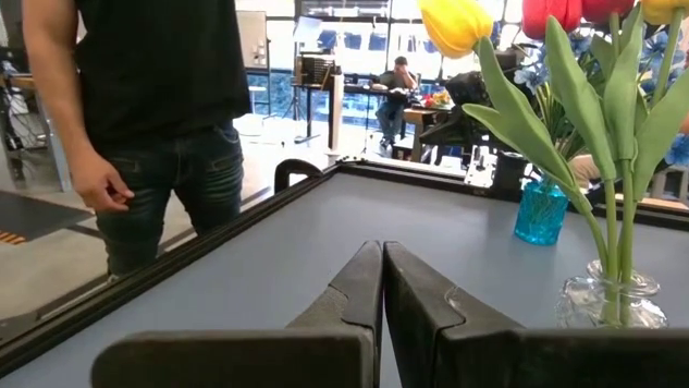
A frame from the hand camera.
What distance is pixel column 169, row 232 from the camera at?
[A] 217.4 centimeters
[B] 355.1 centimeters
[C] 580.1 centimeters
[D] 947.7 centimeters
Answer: A
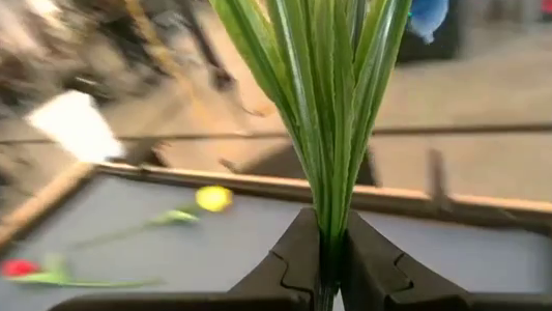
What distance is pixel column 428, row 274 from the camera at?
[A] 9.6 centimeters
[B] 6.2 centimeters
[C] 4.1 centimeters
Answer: B
